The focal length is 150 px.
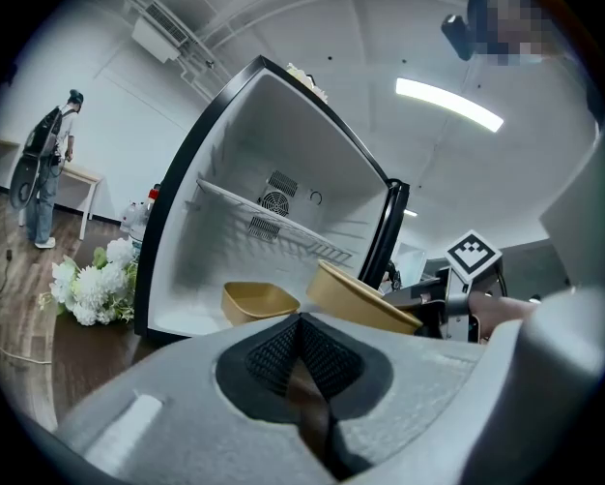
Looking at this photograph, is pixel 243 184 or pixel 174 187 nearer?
pixel 174 187

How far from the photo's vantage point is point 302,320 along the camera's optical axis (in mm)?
100

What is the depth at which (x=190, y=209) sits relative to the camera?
18.8 cm

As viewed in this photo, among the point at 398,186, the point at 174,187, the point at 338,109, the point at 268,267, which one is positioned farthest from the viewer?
the point at 338,109

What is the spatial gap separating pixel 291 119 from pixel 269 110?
0.149 feet

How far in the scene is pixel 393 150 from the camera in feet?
8.774

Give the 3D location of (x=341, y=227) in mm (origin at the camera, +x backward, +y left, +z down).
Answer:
(-427, -117, -44)

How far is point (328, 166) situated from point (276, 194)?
160mm

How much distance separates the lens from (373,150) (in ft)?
9.756

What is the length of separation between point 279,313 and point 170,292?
206mm

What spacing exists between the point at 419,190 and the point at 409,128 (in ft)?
6.528

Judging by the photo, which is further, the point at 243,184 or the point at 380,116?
the point at 380,116

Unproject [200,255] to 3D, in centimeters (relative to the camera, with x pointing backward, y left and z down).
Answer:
(-33.0, 26.3, 3.3)

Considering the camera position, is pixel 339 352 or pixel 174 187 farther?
pixel 174 187

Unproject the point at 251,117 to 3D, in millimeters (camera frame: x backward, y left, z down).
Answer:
(-226, 100, -247)

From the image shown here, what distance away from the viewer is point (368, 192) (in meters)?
0.374

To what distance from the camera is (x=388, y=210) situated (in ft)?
1.125

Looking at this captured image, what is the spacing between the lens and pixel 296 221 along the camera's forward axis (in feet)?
1.516

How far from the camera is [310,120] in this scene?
0.224m

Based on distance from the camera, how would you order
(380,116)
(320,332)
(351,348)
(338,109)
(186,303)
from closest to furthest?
1. (351,348)
2. (320,332)
3. (186,303)
4. (380,116)
5. (338,109)

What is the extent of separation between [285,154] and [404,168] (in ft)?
13.267

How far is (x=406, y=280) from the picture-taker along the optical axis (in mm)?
4172

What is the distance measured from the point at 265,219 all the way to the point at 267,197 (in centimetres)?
6.2
